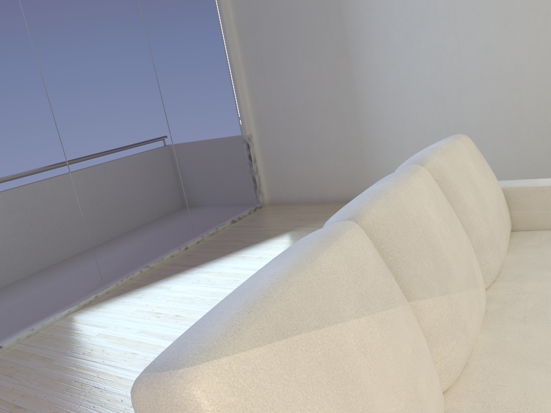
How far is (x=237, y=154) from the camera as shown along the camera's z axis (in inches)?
187

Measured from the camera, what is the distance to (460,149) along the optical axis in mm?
1857

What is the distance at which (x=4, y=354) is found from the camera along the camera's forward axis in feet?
9.01

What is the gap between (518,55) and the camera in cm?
350

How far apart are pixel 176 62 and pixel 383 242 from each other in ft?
11.1

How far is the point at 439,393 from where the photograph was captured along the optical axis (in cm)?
108

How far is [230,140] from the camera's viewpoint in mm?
4654

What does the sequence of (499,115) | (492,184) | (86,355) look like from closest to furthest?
(492,184) < (86,355) < (499,115)

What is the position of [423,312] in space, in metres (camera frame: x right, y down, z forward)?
(0.36, 0.26, 1.16)

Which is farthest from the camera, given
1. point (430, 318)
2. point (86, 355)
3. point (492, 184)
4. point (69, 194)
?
point (69, 194)

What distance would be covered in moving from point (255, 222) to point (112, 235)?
56.5 inches

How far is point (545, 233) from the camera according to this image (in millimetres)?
2027

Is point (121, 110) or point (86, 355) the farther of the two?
point (121, 110)

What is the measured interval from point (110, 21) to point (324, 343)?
11.1 feet

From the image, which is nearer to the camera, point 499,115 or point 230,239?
point 499,115

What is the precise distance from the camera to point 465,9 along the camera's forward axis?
3590 millimetres

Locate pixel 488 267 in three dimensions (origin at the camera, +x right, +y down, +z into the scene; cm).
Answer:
(74, 21, 165)

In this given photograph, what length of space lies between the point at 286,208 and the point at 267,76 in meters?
1.31

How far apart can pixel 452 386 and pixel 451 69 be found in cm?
313

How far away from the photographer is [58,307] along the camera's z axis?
3116mm

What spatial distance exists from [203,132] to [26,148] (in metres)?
1.66

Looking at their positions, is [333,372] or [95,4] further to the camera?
[95,4]

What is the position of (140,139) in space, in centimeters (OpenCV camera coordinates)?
(-105, -53, 372)
